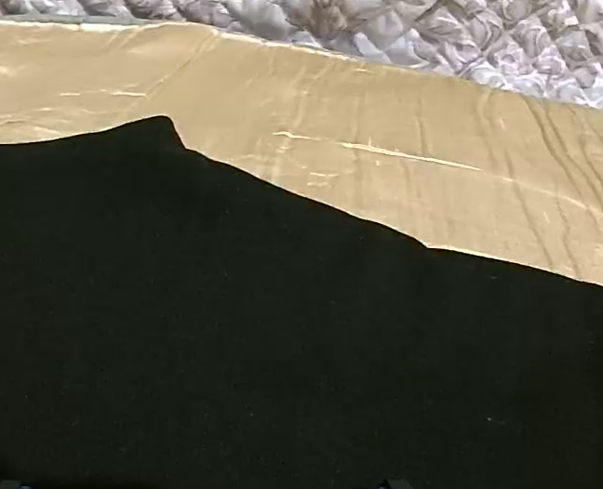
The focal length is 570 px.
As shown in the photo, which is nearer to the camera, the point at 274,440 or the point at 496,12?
the point at 274,440

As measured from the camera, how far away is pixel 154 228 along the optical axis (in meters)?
0.18

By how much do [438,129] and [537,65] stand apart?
22.5cm

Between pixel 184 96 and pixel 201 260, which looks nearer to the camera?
pixel 201 260

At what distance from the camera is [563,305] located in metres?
0.18

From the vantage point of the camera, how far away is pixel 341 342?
15.3cm

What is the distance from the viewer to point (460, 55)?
47.2 centimetres

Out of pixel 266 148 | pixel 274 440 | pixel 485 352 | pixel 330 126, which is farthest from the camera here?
pixel 330 126

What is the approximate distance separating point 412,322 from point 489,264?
4.8 centimetres

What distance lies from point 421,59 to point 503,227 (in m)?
0.28

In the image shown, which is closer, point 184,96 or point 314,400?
point 314,400

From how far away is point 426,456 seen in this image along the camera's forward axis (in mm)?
127

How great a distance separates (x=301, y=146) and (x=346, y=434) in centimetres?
17.3

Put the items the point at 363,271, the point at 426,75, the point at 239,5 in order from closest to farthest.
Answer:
1. the point at 363,271
2. the point at 426,75
3. the point at 239,5

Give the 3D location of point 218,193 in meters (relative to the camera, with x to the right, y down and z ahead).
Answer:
(-0.029, -0.018, 0.202)

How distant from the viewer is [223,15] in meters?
0.47

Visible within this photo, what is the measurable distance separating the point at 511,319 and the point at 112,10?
45.0 centimetres

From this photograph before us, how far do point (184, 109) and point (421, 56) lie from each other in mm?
256

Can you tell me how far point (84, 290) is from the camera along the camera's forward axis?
155 mm

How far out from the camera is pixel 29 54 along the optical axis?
388mm

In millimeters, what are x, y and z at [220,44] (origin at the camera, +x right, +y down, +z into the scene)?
(-55, -152, 410)

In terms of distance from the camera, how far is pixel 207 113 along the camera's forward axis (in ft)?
0.99

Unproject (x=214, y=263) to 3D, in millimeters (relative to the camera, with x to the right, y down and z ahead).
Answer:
(-26, 6, 173)
